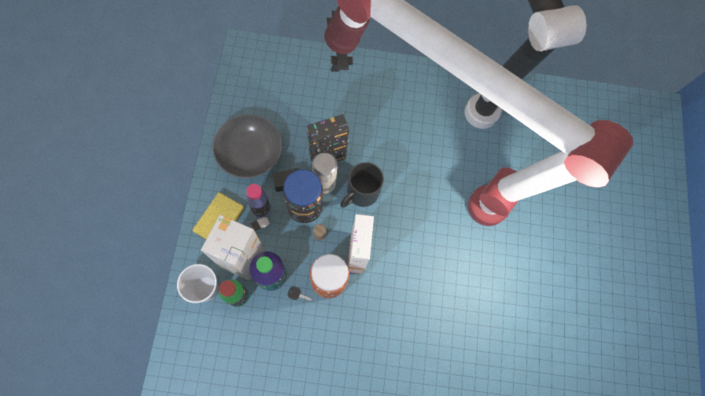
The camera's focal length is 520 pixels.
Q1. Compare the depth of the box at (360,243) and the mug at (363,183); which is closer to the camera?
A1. The box.

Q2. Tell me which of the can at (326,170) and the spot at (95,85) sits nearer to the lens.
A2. The can at (326,170).

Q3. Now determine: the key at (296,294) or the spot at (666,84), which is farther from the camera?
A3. The spot at (666,84).

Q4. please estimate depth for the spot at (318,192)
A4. Approximately 105.1 centimeters.

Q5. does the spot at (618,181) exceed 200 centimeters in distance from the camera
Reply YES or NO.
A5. NO.

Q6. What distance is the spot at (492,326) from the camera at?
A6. Approximately 113.5 centimeters.

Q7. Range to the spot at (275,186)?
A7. Approximately 116.7 centimeters.

